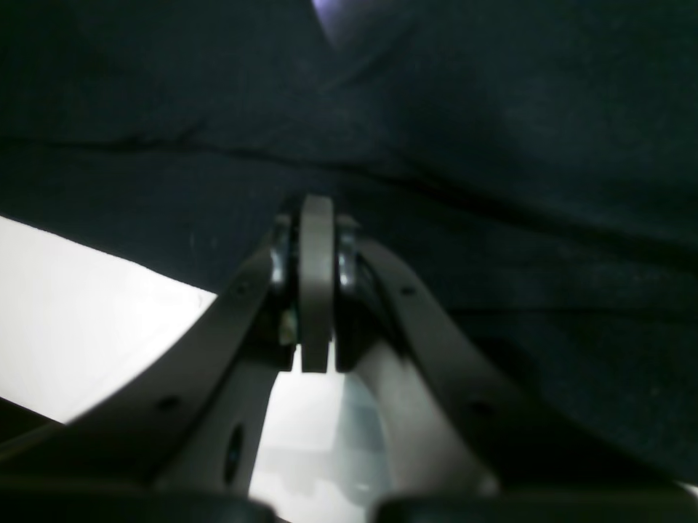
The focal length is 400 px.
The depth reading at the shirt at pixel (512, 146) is 5.7 inches.
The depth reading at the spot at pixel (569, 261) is 5.6 inches.
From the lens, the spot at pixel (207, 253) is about 7.3 inches away.
